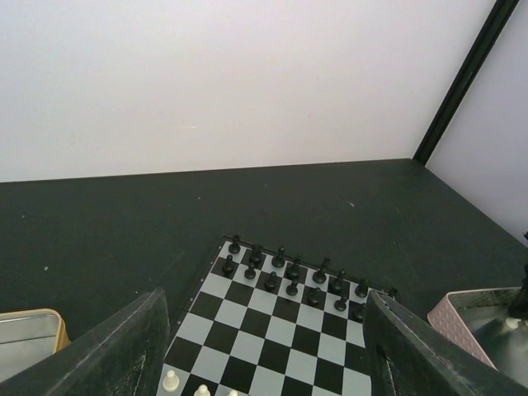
<question>The pawn at pixel (292, 290) — how far ahead of the fingertips along the approach axis?</question>
<answer>Roughly 0.261 m ahead of the tips.</answer>
<question>Based on this wrist cam shot, is the pawn at pixel (292, 290) left of where the TCP is now? Reply YES or NO.</question>
<answer>NO</answer>
<question>need the TCP aimed at the board at pixel (256, 341), camera frame up or down?</question>
<answer>Down, in the camera frame.</answer>
<question>What's the horizontal offset of the board at pixel (256, 341) from the tool tip in this view?</question>
<answer>Should be 0.014 m to the left.</answer>
<question>Suppose you drive the end effector forward by 0.27 m. Would you still come up short of the board at pixel (256, 341)? Reply YES or NO.</question>
<answer>NO</answer>
